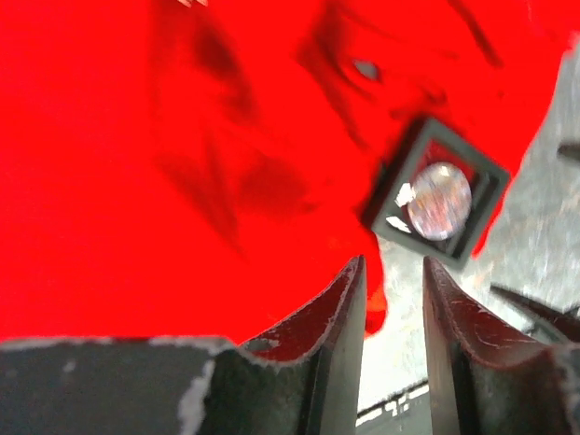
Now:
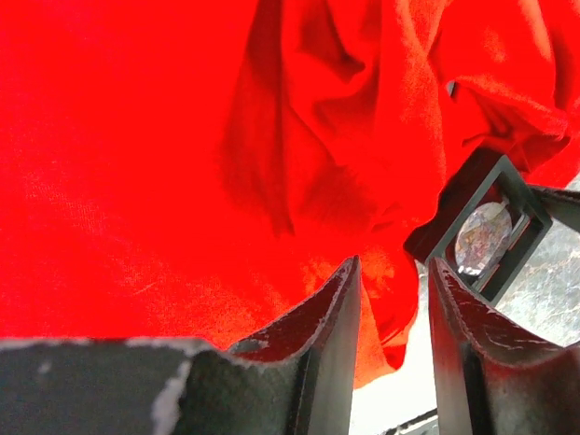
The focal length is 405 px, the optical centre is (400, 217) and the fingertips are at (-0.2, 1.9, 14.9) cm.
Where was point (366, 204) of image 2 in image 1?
[298, 187]
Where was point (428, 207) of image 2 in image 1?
[361, 185]
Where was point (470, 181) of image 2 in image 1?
[401, 152]
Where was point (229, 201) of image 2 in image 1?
[172, 196]
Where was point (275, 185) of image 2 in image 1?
[212, 178]
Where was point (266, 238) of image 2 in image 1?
[212, 228]
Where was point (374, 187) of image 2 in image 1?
[303, 171]
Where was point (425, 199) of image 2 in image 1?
[356, 179]
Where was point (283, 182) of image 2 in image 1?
[218, 178]
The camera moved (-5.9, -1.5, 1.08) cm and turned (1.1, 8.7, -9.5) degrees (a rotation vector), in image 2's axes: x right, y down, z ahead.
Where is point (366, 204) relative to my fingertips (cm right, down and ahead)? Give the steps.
Match in image 1: (298, 187)
Lens distortion: small
Corrected for the turn = (298, 187) rotated by (-1.1, -8.7, 9.5) degrees = (236, 171)
Disparity in x = 236 − 366 = -130 px
Pixels from centre = 236 − 400 = -164 px
Depth = (focal length × move right − pixels from centre × move ahead) ÷ disparity = (405 × (-5.9) − (-164) × 1.08) ÷ (-130) = (-2389.5 − (-177.12)) ÷ (-130) = -2212.38 ÷ (-130) = 17.0 cm
Right of the camera = (x − centre x) × depth ÷ focal length = (366 − 400) × 17.0 ÷ 405 = -1.4 cm
Down from the camera = (y − centre y) × depth ÷ focal length = (204 − 217) × 17.0 ÷ 405 = -0.5 cm
Offset = (right, down, depth) − fingertips = (-1.4, -0.5, 17.0) − (-0.2, 1.9, 14.9) = (-1.2, -2.4, 2.1) cm
Between the fingers? no
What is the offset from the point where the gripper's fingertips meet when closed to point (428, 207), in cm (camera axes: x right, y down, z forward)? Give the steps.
Match in image 1: (361, 185)
Lens distortion: small
Corrected for the turn = (361, 185) rotated by (-1.1, -8.7, 9.5) degrees = (303, 181)
Disparity in x = 303 − 428 = -125 px
Pixels from centre = 303 − 400 = -97 px
Depth = (focal length × move right − pixels from centre × move ahead) ÷ disparity = (405 × (-5.9) − (-97) × 1.08) ÷ (-125) = (-2389.5 − (-104.76)) ÷ (-125) = -2284.74 ÷ (-125) = 18.3 cm
Right of the camera = (x − centre x) × depth ÷ focal length = (428 − 400) × 18.3 ÷ 405 = 1.3 cm
Down from the camera = (y − centre y) × depth ÷ focal length = (207 − 217) × 18.3 ÷ 405 = -0.5 cm
Offset = (right, down, depth) − fingertips = (1.3, -0.5, 18.3) − (-0.2, 1.9, 14.9) = (1.5, -2.4, 3.4) cm
Between the fingers? no
